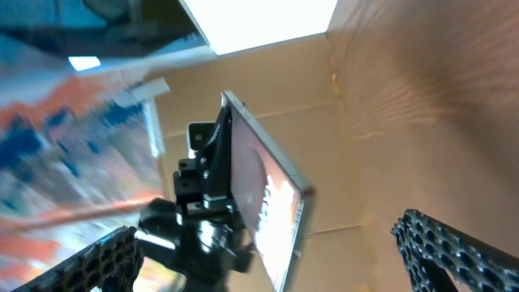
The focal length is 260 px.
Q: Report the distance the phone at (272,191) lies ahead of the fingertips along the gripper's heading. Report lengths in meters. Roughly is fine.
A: 0.04
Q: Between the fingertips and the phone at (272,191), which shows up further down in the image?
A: the fingertips
